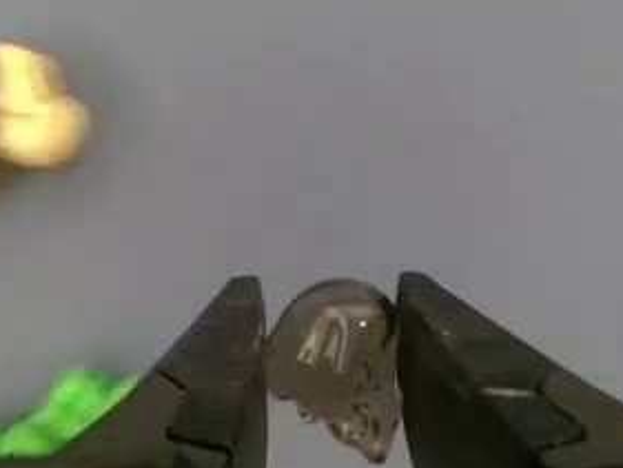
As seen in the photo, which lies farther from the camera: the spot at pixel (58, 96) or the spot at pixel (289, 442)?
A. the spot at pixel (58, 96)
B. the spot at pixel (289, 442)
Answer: B
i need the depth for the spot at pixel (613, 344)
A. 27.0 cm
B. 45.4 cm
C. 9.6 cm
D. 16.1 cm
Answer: D
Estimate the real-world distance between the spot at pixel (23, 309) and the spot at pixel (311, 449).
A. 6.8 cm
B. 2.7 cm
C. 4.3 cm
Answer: A
